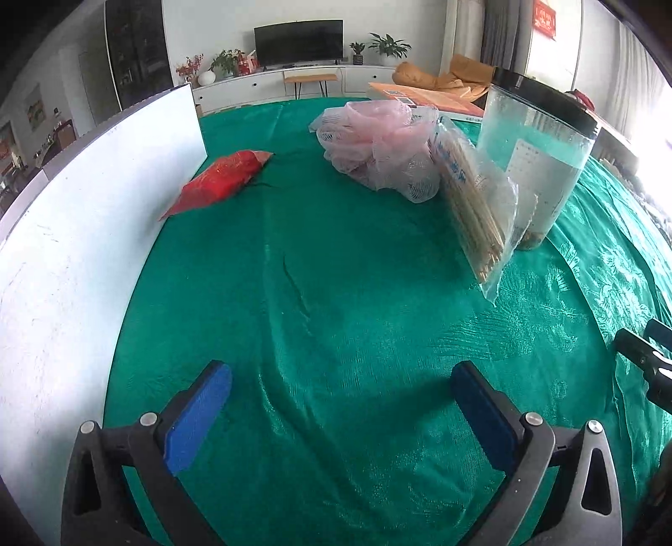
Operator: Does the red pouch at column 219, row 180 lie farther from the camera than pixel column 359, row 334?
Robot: yes
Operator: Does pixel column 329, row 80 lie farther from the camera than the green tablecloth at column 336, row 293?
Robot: yes
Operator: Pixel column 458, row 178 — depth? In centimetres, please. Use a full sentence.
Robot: Pixel column 458, row 178 appears at a camera distance of 15.0 centimetres.
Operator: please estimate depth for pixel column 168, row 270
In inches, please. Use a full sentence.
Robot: Pixel column 168, row 270 lies at roughly 6.4 inches from the camera.
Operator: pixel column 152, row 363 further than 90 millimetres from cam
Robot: yes
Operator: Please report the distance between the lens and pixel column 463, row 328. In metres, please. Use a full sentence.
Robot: Pixel column 463, row 328 lies at roughly 0.136 metres from the camera.
